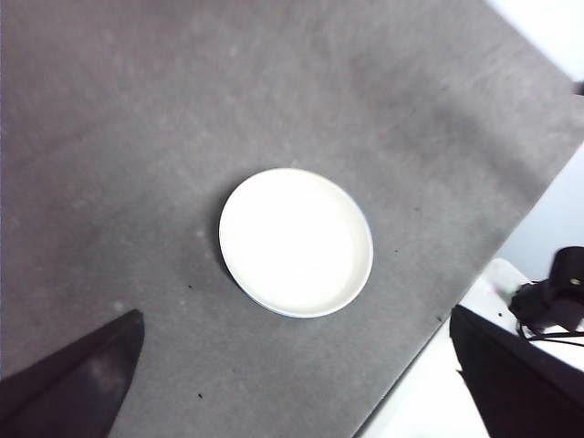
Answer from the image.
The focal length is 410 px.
the spot at pixel [333, 140] depth (from camera) (cm): 64.2
the spot at pixel [467, 281] depth from viewpoint (cm): 59.7
the spot at pixel [89, 318] observed depth (cm): 45.8
the spot at pixel [408, 275] z distance from camera (cm): 57.8
